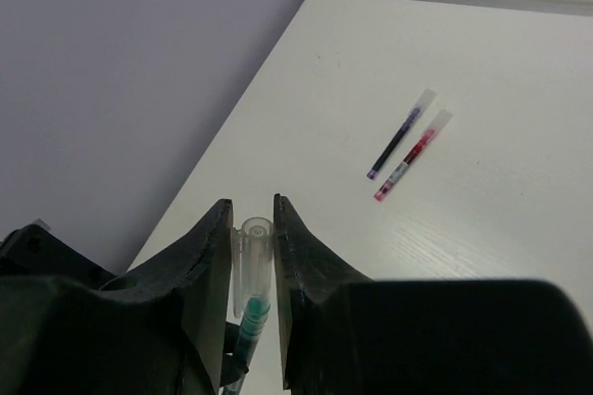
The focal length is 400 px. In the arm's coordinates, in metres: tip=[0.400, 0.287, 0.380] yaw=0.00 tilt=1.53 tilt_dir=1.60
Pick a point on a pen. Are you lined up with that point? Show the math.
Pen: pixel (442, 118)
Going straight down, the gripper lands at: (483, 353)
Error right in the picture: about 0.035 m (measured in the arm's xy plane; from this camera angle, the point appears left of the landing spot)
Error up in the picture: about 0.259 m
Picture right, in the arm's axes = (cos(yaw), sin(yaw)) = (cos(0.00), sin(0.00)) = (1.000, 0.000)
Picture up, in the arm's axes = (-sin(yaw), cos(yaw)) = (0.000, 1.000)
Move = error right * picture right + error up * picture up = 0.035 * (1.000, 0.000) + 0.259 * (0.000, 1.000) = (0.035, 0.259) m
Target = tip + move = (0.400, 0.287) + (0.035, 0.259) = (0.435, 0.546) m
Length of the move = sqrt(0.035^2 + 0.259^2) = 0.261 m
Lined up (within 0.02 m)? 0.261 >= 0.02, so no
